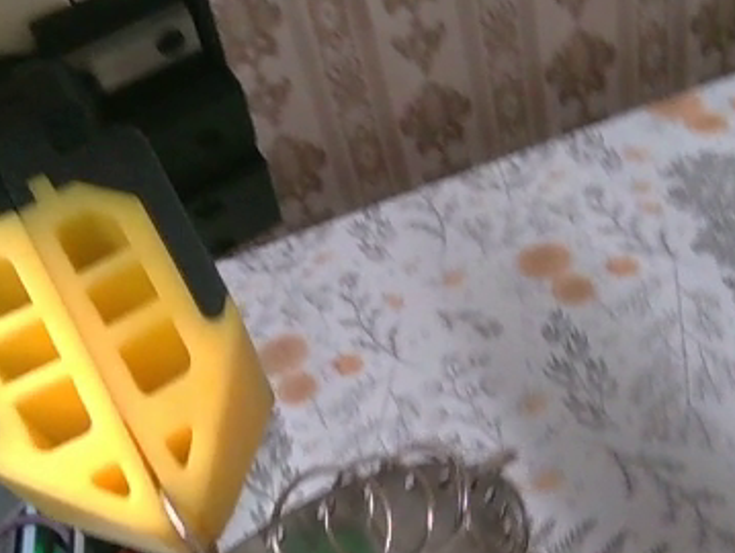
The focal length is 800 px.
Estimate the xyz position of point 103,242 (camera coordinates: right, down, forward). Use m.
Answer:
(-0.047, -0.006, 0.141)

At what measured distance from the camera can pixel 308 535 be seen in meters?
0.137

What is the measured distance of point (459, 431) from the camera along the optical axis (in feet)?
1.608

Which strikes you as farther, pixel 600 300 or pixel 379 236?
pixel 379 236

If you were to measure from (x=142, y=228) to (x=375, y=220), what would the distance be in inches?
21.79

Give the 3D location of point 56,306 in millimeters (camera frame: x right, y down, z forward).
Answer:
(-52, 5, 131)

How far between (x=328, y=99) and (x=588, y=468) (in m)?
0.411

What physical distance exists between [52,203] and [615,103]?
0.738 meters

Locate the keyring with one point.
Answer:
(416, 508)

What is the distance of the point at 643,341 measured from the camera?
0.512 meters

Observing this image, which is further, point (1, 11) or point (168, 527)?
point (1, 11)

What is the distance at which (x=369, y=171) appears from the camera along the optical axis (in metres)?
0.770

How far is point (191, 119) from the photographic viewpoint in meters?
0.175

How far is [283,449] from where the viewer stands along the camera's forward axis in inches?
20.16

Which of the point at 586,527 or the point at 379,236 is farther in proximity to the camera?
the point at 379,236

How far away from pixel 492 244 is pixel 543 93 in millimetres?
219

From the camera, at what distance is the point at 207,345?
13.2 cm

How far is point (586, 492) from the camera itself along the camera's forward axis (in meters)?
0.436
